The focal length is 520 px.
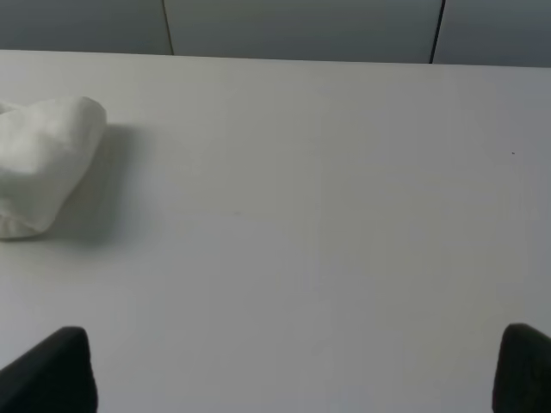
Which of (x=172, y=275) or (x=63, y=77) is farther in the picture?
(x=63, y=77)

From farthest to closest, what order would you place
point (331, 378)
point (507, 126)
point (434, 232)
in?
1. point (507, 126)
2. point (434, 232)
3. point (331, 378)

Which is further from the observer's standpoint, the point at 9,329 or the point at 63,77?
the point at 63,77

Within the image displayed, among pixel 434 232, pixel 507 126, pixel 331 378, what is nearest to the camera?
pixel 331 378

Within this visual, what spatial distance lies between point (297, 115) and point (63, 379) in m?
0.477

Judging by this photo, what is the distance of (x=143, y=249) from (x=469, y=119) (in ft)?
1.167

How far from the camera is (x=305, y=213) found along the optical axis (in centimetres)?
47.2

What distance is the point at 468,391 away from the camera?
0.367m

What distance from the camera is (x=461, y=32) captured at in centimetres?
67.4

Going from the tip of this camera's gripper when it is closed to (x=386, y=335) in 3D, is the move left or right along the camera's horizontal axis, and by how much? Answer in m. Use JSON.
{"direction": "right", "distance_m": 0.079}

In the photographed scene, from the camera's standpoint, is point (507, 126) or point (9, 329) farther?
point (507, 126)

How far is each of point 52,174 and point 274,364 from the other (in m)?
0.229

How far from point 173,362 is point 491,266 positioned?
0.265 m

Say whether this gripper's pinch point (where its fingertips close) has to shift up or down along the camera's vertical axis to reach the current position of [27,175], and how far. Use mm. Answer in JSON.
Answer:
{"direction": "up", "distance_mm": 55}

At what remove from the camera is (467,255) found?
44.3 centimetres

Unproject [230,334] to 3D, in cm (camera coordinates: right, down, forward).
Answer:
(-3.6, 9.6, 39.8)

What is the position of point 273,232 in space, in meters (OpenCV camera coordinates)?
(-0.004, 0.022, 0.458)

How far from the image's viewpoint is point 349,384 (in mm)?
373

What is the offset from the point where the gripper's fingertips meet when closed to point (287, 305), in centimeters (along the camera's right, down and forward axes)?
(0.5, 4.7, 29.3)

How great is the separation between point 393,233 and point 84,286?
0.262 meters

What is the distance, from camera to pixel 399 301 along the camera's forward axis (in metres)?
0.414

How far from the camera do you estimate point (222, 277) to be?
43.0 cm

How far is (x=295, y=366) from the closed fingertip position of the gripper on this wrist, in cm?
27.5

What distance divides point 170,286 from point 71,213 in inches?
4.90

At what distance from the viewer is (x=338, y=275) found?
16.93 inches

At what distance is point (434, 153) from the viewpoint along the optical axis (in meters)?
0.520

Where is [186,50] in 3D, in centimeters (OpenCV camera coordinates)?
(-12.6, -22.0, 73.3)
